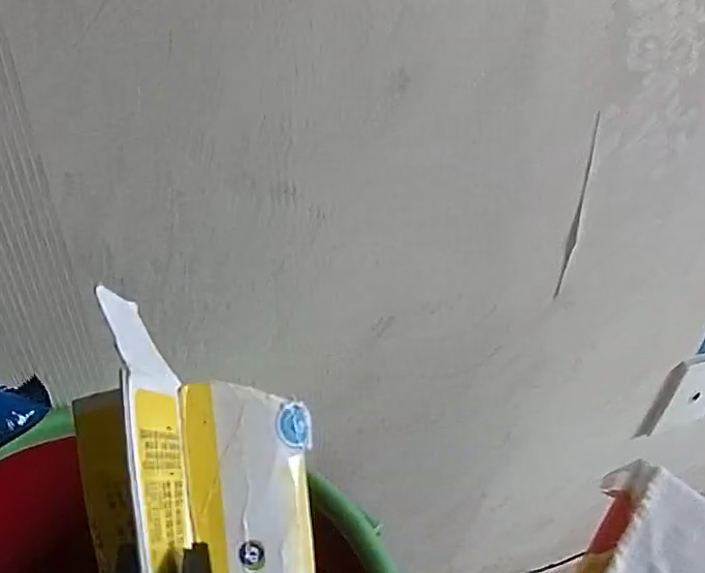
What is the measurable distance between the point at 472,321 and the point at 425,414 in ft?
0.238

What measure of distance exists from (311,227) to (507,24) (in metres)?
0.128

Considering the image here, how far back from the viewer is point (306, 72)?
236 millimetres

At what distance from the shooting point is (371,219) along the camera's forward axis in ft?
0.945

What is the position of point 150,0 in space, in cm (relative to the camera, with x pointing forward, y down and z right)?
(19.7, -10.2, -6.2)

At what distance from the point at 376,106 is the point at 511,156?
78 millimetres

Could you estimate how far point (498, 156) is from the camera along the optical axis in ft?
0.961

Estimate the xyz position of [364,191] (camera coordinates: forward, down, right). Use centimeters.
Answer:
(27.8, -4.1, 0.7)

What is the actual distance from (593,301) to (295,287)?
20.1cm

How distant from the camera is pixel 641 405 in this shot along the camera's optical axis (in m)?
0.496

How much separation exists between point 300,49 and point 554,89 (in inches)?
4.96

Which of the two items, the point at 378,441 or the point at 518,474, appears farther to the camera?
the point at 518,474

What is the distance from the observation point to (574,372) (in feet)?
1.391

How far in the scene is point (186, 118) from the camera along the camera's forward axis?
0.228 metres

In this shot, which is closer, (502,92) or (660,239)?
(502,92)

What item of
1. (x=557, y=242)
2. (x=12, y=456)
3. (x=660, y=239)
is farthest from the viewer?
(x=660, y=239)

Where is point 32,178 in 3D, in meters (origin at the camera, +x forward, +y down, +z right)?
(0.215, -0.045, -0.117)

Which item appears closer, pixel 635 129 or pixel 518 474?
pixel 635 129

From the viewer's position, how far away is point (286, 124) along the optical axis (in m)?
0.246

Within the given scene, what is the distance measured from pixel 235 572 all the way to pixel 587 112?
0.266 meters

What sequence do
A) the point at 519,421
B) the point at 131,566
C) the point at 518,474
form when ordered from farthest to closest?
the point at 518,474
the point at 519,421
the point at 131,566

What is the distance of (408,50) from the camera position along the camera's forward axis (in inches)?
9.66

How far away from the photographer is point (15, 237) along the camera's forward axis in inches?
8.91
